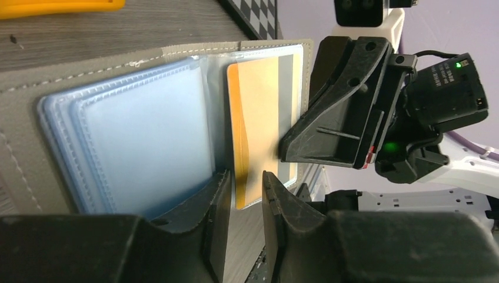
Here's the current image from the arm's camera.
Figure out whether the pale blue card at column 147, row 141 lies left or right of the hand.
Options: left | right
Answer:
left
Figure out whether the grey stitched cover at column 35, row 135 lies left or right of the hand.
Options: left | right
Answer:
left
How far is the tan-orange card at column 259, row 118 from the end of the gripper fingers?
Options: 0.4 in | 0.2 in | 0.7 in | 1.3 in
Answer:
1.3 in
